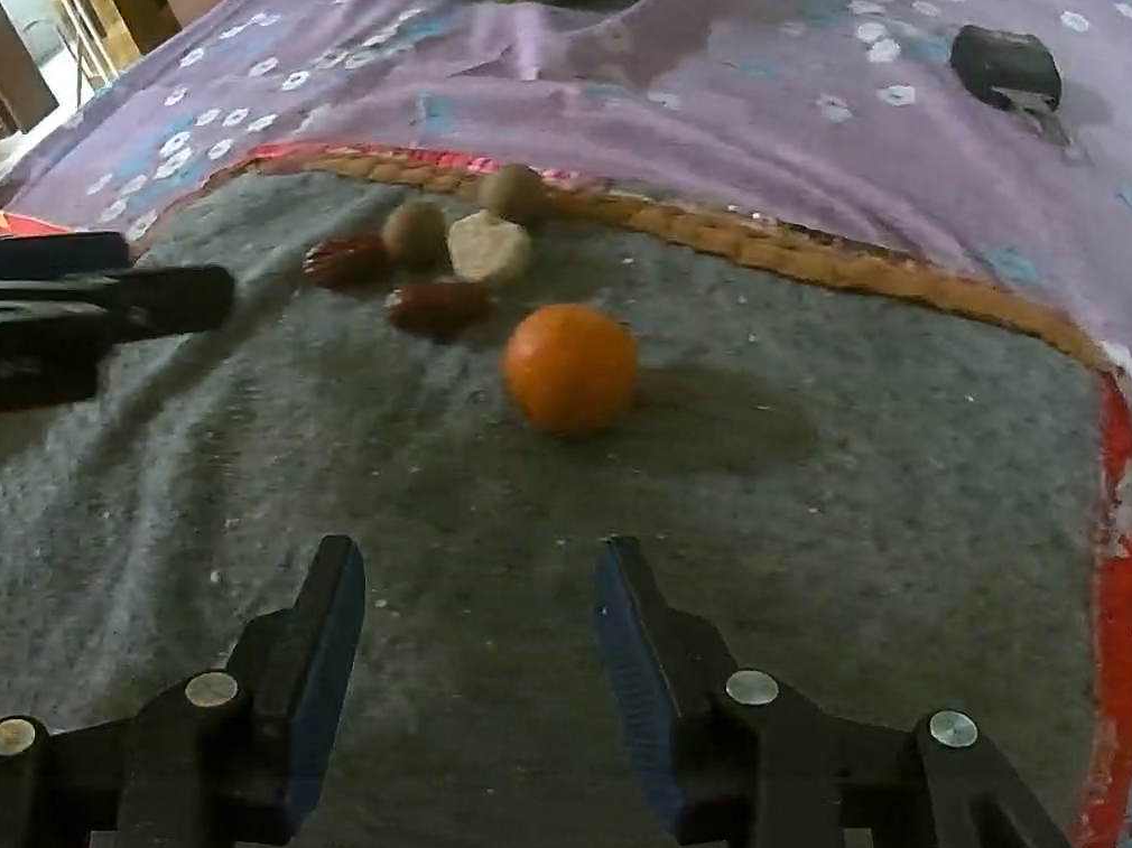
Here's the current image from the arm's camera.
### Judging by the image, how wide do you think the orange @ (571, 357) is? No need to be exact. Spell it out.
three centimetres

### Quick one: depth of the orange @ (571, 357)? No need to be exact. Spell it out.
sixteen centimetres

